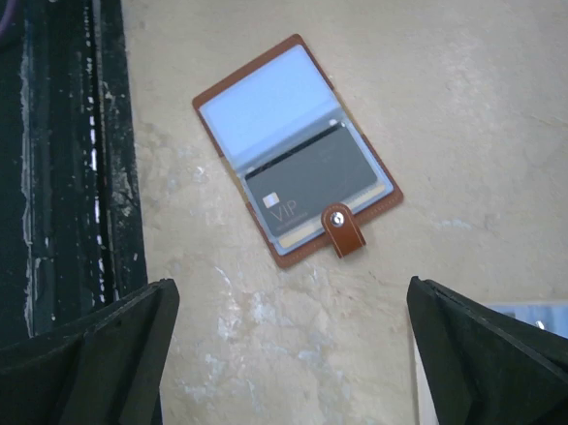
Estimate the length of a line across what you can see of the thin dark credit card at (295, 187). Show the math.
True span ≈ 8.5 cm
Endpoints: (259, 208), (360, 151)
Span in pixels = √((360 - 259)² + (208 - 151)²) = 116 px
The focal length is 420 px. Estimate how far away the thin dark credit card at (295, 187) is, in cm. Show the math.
Depth = focal length · true span / span in pixels = 420 · 8.5 / 116 = 30.8 cm
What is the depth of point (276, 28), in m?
0.353
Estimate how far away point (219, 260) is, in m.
0.320
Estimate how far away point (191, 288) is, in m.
0.319
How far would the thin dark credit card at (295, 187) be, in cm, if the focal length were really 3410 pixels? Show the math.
Depth = focal length · true span / span in pixels = 3410 · 8.5 / 116 = 249.9 cm
